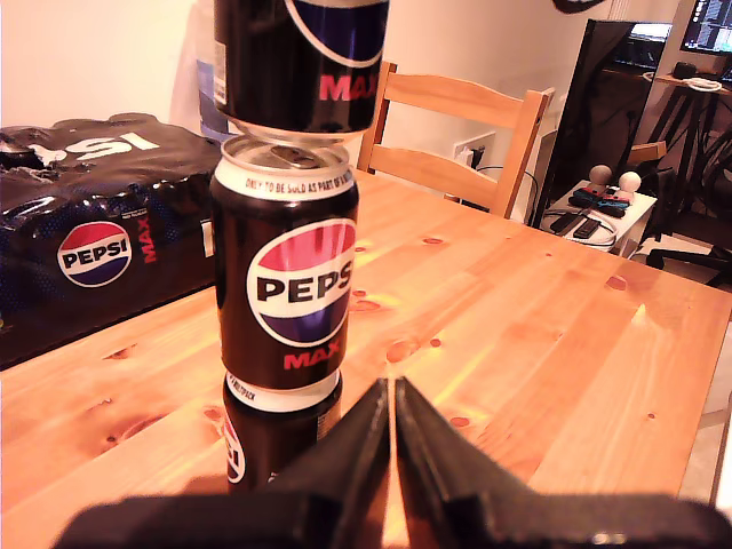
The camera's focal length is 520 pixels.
please estimate depth for pixel (514, 331)
Use m. Roughly is fine. Just the number. Answer: 0.53
am i right that pixel (278, 300) is further from camera than pixel (472, 22)
Return a boolean. Answer: false
Need the closer of pixel (670, 464) and the wooden chair located at (458, 127) to the camera. Answer: pixel (670, 464)
how far between the wooden chair located at (458, 127) and pixel (514, 331)
Use m. Roughly is fine. Just the number. Answer: 1.10
